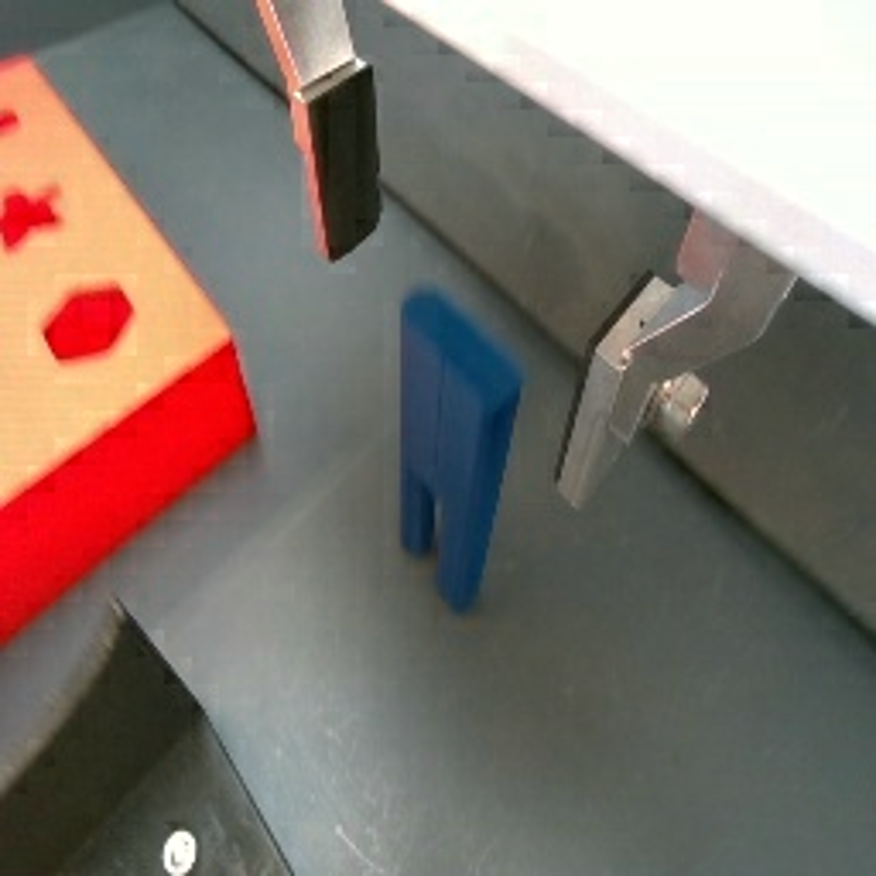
Operator: How much does the blue peg measure along its longest side?
1. 46 millimetres
2. 100 millimetres
Robot: 2
Operator: Pick the farther one: the red-orange board or the blue peg.
1. the blue peg
2. the red-orange board
Robot: 2
